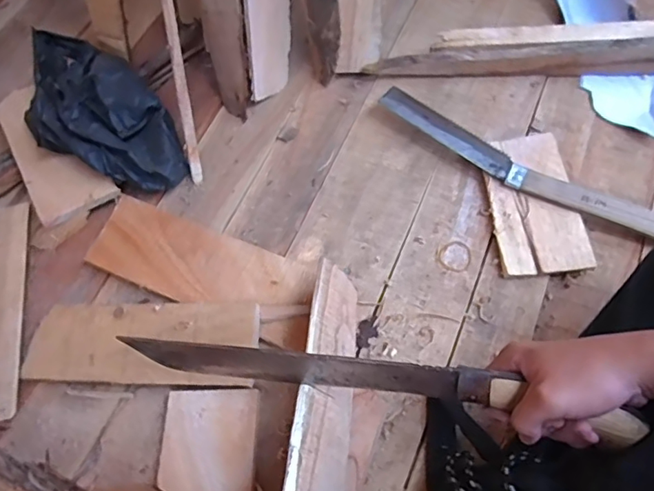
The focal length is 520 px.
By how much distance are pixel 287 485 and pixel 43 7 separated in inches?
32.06

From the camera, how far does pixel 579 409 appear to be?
0.35 metres

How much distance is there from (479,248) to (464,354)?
12.5 cm

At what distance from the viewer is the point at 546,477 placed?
16.05 inches

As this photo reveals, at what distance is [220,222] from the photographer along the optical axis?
65.6 centimetres

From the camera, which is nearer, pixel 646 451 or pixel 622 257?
pixel 646 451

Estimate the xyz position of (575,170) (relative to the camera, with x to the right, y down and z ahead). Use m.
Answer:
(0.304, -0.092, 0.641)

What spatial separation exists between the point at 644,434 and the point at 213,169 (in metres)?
0.54

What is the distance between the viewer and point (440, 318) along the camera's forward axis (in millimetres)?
570

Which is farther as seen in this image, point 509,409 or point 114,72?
point 114,72

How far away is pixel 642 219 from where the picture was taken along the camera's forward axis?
1.906 feet

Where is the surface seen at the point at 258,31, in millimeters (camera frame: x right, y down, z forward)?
(-87, -271, 662)

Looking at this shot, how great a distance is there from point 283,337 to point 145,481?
19.6 cm

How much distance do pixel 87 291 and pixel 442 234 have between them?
41.9 cm

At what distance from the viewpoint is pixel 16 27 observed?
2.623 feet

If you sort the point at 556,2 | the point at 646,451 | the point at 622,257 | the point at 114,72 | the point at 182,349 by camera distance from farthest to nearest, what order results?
the point at 556,2
the point at 114,72
the point at 622,257
the point at 182,349
the point at 646,451

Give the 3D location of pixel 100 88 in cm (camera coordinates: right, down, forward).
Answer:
(-27.4, -19.0, 63.0)

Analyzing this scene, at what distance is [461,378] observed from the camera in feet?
1.30

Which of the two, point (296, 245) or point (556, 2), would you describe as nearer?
point (296, 245)

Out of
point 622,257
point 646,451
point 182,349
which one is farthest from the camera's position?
point 622,257

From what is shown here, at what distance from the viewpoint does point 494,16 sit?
763mm

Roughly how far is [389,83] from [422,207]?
0.656 feet

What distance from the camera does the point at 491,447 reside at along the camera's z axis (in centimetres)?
48.0
